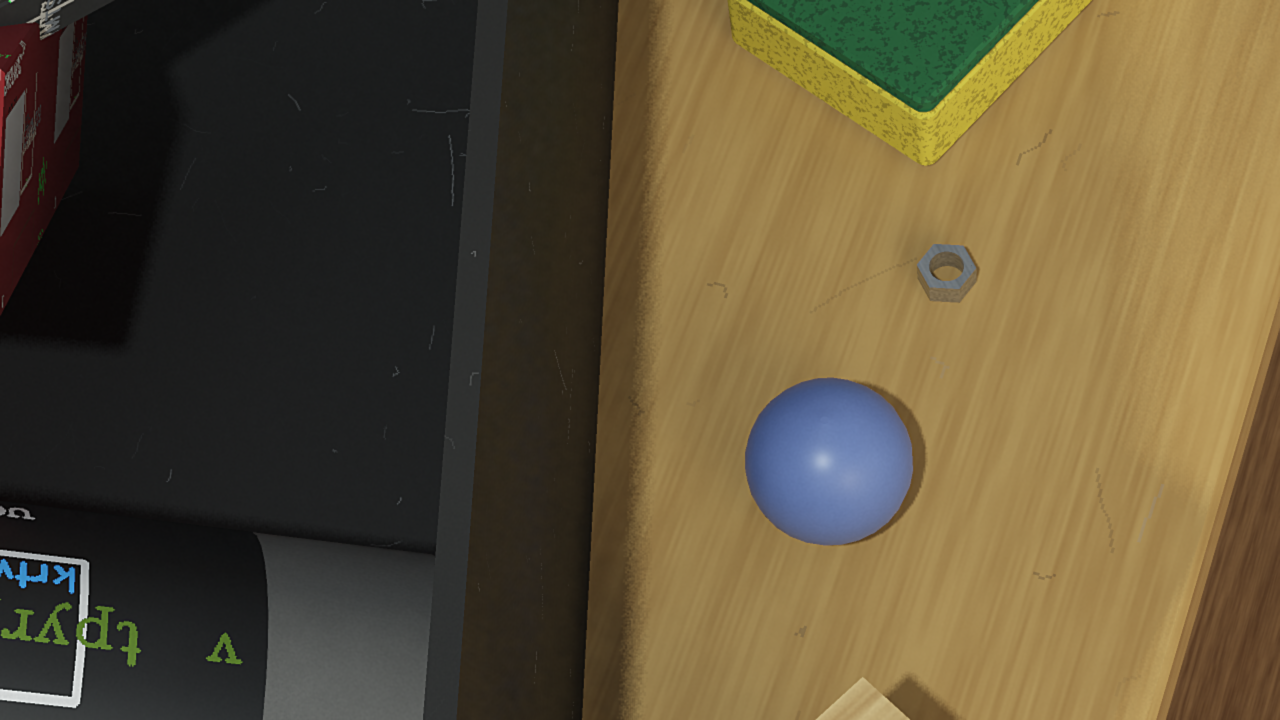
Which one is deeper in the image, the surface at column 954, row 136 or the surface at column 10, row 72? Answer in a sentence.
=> When the surface at column 10, row 72 and the surface at column 954, row 136 are compared by camera distance, the farther is the surface at column 954, row 136.
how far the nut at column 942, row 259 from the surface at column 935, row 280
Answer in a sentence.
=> As the crow flies, the nut at column 942, row 259 to the surface at column 935, row 280 is 0.9 centimetres.
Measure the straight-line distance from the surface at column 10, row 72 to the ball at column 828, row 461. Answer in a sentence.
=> From the surface at column 10, row 72 to the ball at column 828, row 461 it is 20.6 centimetres.
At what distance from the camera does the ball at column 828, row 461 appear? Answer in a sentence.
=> Along the camera's viewing axis, the ball at column 828, row 461 is 78.1 centimetres out.
